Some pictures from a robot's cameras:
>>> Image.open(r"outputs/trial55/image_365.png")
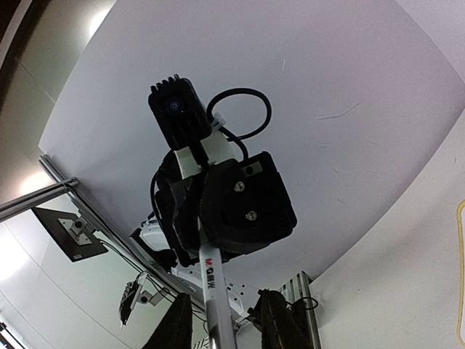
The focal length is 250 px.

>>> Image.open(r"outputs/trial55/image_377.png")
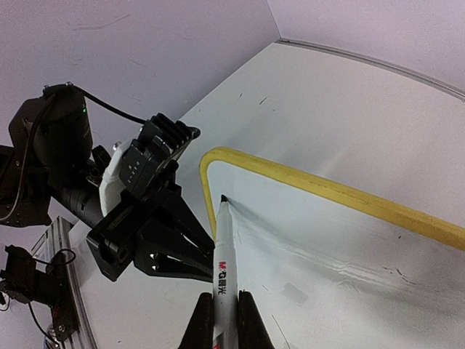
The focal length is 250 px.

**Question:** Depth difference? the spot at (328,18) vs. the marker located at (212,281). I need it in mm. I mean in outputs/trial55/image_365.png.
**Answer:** 414

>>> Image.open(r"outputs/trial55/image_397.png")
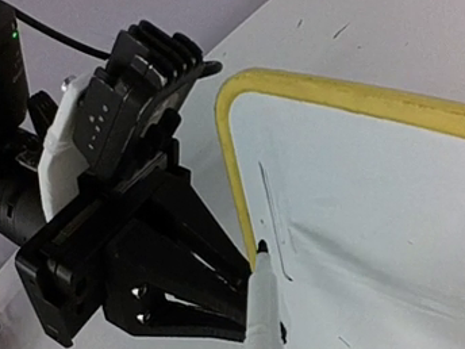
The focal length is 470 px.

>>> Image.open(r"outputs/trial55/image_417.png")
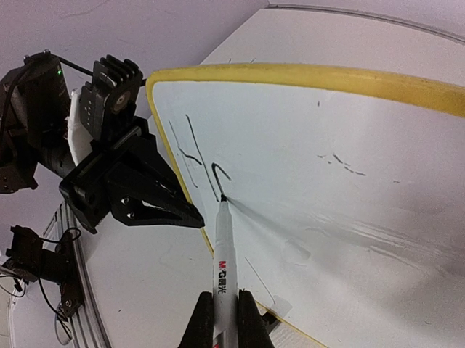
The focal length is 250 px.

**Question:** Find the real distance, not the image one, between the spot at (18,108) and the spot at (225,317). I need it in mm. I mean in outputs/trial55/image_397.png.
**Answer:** 142

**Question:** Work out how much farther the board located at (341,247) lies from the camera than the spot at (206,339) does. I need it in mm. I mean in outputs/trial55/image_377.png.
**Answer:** 29

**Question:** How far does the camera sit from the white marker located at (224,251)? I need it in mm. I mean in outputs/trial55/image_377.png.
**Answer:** 107

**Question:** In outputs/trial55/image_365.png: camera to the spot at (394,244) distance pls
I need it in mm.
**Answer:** 461

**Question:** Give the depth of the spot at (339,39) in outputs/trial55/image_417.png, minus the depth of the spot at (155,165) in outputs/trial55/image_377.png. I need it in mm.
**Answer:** 221

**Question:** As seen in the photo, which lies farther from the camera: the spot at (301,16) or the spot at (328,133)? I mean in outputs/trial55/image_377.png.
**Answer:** spot at (301,16)

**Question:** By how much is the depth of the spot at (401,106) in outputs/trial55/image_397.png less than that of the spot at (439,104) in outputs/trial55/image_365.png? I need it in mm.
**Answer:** 412

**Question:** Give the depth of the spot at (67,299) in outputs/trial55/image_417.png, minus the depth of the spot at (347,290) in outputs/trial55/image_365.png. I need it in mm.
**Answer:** -122

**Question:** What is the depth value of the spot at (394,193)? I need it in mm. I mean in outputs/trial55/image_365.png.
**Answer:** 576

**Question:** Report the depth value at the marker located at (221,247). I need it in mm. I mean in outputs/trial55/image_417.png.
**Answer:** 108

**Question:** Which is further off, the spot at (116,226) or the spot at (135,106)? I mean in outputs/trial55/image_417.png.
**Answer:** spot at (116,226)

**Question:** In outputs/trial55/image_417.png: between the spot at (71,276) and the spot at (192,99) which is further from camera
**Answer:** spot at (71,276)

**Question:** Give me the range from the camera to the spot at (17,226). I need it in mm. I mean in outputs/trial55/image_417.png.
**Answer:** 339

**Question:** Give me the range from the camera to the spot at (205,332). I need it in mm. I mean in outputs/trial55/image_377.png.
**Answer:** 65

